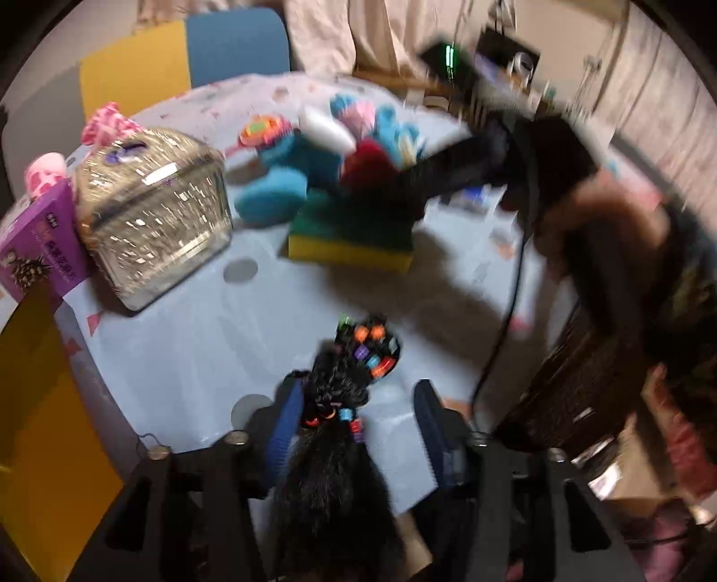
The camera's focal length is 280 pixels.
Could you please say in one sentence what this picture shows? A gripper is positioned over a black hairpiece with colourful beads on a covered table, with a shiny metallic-looking case, a green and yellow sponge-like block and other colourful items nearby.
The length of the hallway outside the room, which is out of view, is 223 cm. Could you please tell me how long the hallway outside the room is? The hallway outside the room is 223 cm long.
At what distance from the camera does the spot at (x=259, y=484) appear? Roughly 65 mm.
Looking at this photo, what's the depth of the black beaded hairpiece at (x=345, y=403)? Around 133 mm.
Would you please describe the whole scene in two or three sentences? The view looks over a table with a pale, spotted covering, where a black hairpiece with colourful beads lies near the dark jaws of a gripper. Further back are a shiny metallic-looking case, a purple box, a green and yellow block and a pile of bright soft-looking items. On the right, a blurred hand holds a dark device with a cable, and light curtains hang in the background.
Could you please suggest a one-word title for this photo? Hairpiece
